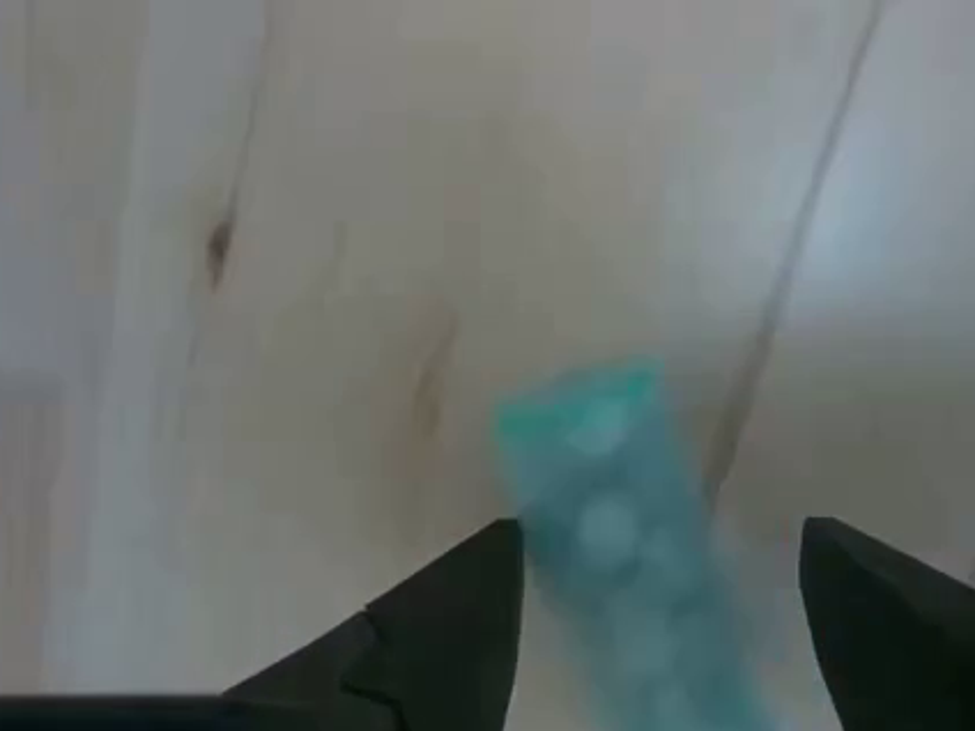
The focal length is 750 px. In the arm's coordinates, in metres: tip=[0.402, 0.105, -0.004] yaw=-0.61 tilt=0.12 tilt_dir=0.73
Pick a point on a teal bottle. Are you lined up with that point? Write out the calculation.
Teal bottle: at (626, 582)
Where the gripper would land: (662, 534)
Error right in the image ≈ -0.005 m
Error up in the image ≈ -0.008 m
Image right, in the arm's axes = (cos(yaw), sin(yaw)) = (cos(-0.61), sin(-0.61)) = (0.820, -0.573)
Image up, in the arm's axes = (-sin(yaw), cos(yaw)) = (0.573, 0.820)
Move = error right · image right + error up · image up = -0.005 · (0.820, -0.573) + (-0.008) · (0.573, 0.820) = (-0.009, -0.004) m
Target = tip + move = (0.402, 0.105) + (-0.009, -0.004) = (0.393, 0.101) m
Distance to move = √((-0.009)² + (-0.004)²) = 0.010 m
Lined up (within 0.02 m)? 0.010 < 0.02, so yes
